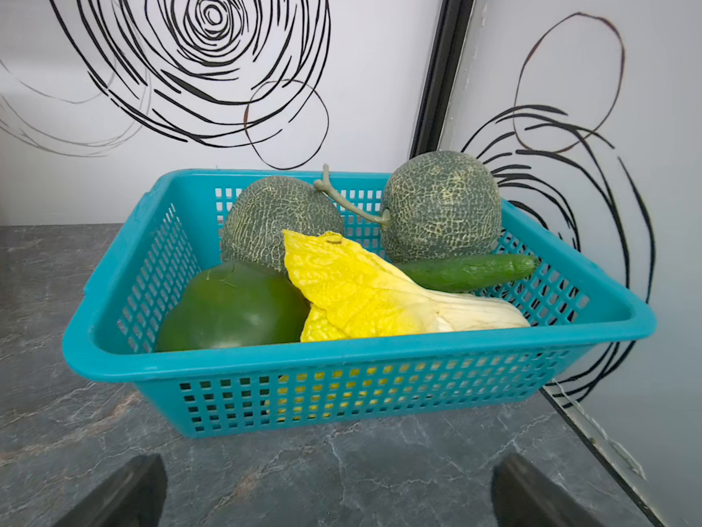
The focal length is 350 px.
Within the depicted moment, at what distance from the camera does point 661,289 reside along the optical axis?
27.9 centimetres

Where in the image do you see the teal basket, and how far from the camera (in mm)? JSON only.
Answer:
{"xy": [378, 354], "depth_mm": 175}

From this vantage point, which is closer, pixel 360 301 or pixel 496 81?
pixel 360 301

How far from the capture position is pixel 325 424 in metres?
0.256

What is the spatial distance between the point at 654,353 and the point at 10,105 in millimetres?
701

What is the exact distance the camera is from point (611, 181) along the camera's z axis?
31.3cm

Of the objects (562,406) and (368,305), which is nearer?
(368,305)

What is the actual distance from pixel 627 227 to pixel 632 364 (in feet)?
0.346

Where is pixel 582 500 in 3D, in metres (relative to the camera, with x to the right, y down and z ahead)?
(0.155, 0.148, 0.238)

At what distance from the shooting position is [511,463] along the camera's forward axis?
0.090m

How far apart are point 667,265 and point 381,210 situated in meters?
0.232

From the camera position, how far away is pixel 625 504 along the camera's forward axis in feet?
0.788

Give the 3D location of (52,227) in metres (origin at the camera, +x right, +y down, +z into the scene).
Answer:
(-0.394, -0.044, 0.427)

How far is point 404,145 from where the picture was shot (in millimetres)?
570

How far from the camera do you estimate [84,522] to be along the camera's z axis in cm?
6.3

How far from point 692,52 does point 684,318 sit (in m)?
0.173

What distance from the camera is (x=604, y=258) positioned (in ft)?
1.046

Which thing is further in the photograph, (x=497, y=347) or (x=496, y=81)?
(x=496, y=81)
